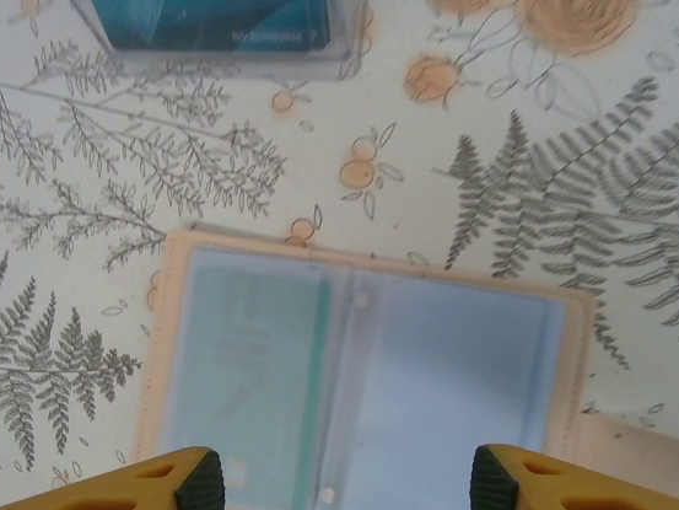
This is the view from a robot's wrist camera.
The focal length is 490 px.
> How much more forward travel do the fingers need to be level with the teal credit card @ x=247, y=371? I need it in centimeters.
8.3 centimeters in the pointing direction.
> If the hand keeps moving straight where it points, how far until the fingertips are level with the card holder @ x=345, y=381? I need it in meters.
0.075 meters along the approach axis.
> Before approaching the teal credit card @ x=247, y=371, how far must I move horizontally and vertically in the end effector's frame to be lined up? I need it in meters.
Shift 0.038 meters left and 0.035 meters down.
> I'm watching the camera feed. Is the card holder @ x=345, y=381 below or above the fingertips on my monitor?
In the shot, the card holder @ x=345, y=381 is above the fingertips.
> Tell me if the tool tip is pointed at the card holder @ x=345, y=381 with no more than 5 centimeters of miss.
Yes.
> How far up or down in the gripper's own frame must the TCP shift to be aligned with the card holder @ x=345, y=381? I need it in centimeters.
Shift 3.4 centimeters down.
